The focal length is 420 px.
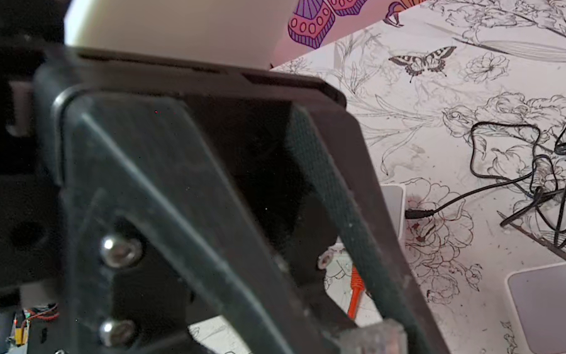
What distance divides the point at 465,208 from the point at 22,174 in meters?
0.355

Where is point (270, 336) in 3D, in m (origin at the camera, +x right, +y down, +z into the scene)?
(-0.002, 0.025, 0.071)

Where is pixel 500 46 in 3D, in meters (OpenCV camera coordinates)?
(0.283, -0.159, 0.529)

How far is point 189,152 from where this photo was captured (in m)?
0.087

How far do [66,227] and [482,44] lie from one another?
0.570 meters

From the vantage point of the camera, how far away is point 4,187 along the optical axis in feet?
0.333

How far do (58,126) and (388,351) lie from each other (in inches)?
2.86

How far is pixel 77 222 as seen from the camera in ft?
0.317

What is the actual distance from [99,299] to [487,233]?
33.5 cm

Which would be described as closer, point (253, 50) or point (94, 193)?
point (94, 193)

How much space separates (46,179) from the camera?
104mm

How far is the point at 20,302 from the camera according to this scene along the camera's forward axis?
0.117 metres

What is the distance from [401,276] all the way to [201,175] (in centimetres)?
4.5

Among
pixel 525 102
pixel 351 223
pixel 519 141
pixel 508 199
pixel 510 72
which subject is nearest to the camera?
pixel 351 223

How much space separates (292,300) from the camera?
0.241 ft

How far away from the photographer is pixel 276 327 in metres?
0.070

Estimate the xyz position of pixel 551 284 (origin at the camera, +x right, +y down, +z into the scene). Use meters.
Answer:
(0.199, 0.074, 0.277)

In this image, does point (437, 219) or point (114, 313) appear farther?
point (437, 219)

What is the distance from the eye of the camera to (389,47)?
0.607m

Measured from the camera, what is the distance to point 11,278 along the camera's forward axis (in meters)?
0.110

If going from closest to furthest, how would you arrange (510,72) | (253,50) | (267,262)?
(267,262) < (253,50) < (510,72)

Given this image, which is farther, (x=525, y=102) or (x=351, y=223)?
(x=525, y=102)

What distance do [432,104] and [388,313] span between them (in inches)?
17.64
